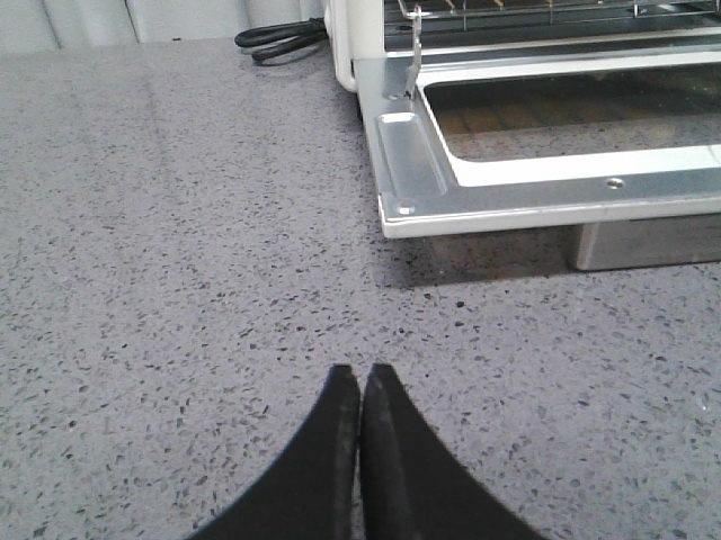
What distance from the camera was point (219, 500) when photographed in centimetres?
15.5

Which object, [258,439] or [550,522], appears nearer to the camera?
[550,522]

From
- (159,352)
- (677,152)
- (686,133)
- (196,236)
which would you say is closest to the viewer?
(159,352)

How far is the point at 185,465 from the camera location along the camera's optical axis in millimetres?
164

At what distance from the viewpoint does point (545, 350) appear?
18.5 cm

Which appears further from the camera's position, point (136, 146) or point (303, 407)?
point (136, 146)

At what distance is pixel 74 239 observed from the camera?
260 millimetres

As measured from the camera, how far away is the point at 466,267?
0.729ft

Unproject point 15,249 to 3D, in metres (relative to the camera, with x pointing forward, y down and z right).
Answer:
(0.257, 0.001, -0.159)

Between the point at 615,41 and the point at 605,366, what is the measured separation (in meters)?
0.253

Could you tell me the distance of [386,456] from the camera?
3.09 inches

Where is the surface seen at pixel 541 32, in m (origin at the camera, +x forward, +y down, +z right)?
(0.371, -0.143, 0.120)

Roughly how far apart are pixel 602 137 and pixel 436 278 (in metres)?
0.150

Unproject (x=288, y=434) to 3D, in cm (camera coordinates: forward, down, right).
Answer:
(16.8, 5.6, -2.2)

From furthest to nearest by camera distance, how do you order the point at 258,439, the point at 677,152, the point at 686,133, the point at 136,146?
the point at 136,146 → the point at 686,133 → the point at 677,152 → the point at 258,439

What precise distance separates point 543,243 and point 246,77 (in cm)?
31.0

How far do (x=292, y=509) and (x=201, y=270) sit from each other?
7.00 inches

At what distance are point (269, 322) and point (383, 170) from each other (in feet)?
0.238

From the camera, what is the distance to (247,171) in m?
0.305

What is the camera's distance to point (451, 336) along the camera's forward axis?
0.631 feet

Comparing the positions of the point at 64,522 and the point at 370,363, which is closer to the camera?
the point at 64,522

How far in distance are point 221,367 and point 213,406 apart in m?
0.015

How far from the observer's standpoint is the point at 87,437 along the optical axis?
17.0 centimetres
